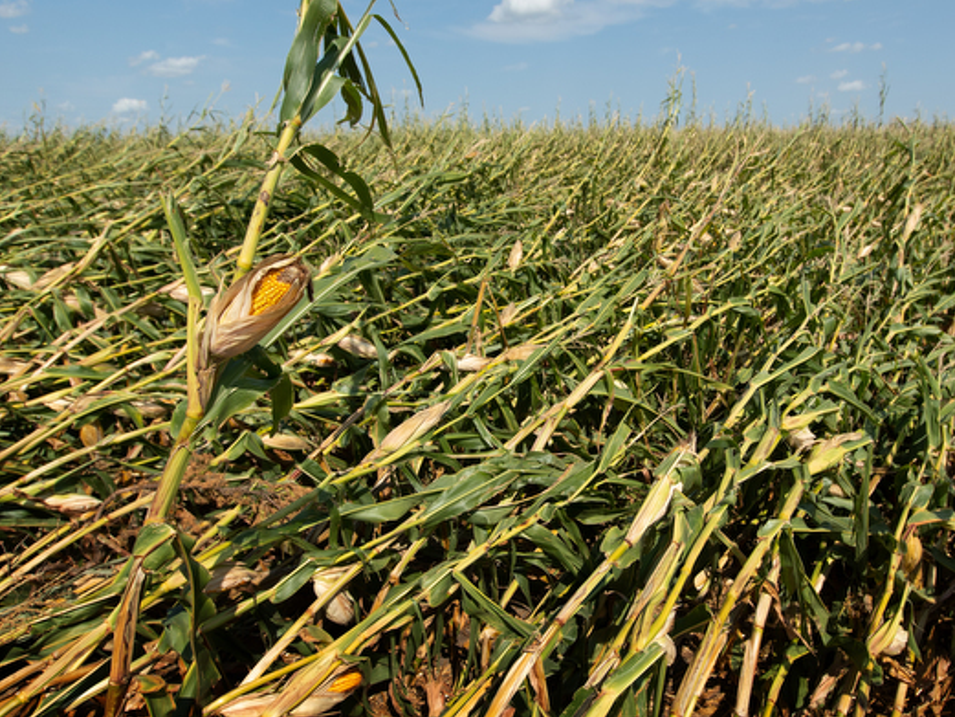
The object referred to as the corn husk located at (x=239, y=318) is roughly 20.0 centimeters long.
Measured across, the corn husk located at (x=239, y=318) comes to 7.1 centimeters.
